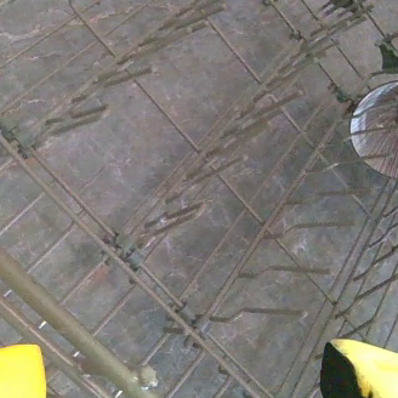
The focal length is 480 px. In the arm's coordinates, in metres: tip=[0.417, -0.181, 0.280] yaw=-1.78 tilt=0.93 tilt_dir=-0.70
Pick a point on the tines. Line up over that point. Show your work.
Tines: pixel (147, 71)
Where the gripper would land: (133, 363)
Error right in the picture ≈ 0.116 m
Error up in the picture ≈ 0.242 m
Picture right, in the arm's axes = (cos(yaw), sin(yaw)) = (cos(-1.78), sin(-1.78)) = (-0.208, -0.978)
Picture up, in the arm's axes = (-sin(yaw), cos(yaw)) = (0.978, -0.208)
Move = error right × picture right + error up × picture up = 0.116 × (-0.208, -0.978) + 0.242 × (0.978, -0.208) = (0.213, -0.164) m
Target = tip + move = (0.417, -0.181) + (0.213, -0.164) = (0.630, -0.345) m
Distance to move = √(0.213² + (-0.164)²) = 0.269 m
Lined up already (within 0.02 m)? 0.269 ≥ 0.02, so no
